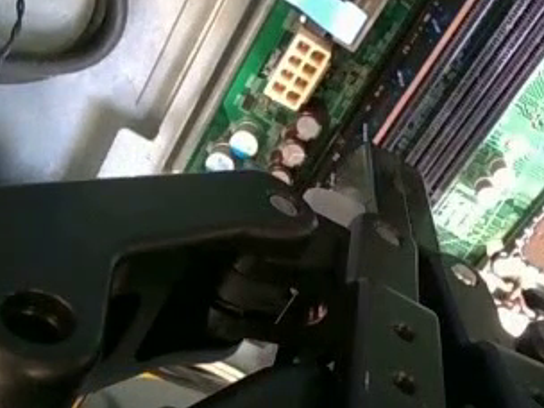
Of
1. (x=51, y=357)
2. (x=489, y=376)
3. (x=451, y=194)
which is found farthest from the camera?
(x=451, y=194)

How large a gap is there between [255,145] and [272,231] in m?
0.093

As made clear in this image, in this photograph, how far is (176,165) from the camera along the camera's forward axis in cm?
22.0

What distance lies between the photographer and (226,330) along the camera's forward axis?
108 millimetres

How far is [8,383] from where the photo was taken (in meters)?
0.066

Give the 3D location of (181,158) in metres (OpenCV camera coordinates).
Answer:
(-0.027, -0.014, 0.218)

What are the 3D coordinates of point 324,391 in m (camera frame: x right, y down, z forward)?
(0.007, 0.023, 0.086)

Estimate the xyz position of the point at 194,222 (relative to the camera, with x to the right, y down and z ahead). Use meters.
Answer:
(-0.010, 0.003, 0.097)

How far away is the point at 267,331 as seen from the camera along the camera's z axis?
0.110m

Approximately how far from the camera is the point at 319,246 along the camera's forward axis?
4.52 inches

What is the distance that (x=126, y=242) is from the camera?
3.45 inches

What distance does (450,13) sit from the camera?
15.4 centimetres

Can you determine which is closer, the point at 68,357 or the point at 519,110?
the point at 68,357

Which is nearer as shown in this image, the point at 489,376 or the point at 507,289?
the point at 489,376

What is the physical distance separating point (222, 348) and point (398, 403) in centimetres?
3.8

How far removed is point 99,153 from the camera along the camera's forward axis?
227mm

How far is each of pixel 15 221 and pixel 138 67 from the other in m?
0.137

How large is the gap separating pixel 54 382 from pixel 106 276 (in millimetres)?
15

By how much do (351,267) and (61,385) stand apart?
4.9cm

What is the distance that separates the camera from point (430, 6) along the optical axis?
0.172 m

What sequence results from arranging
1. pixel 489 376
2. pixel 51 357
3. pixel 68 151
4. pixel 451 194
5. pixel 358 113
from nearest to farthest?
pixel 51 357, pixel 489 376, pixel 358 113, pixel 451 194, pixel 68 151

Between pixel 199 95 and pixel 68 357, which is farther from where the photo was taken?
pixel 199 95

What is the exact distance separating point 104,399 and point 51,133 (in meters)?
0.107
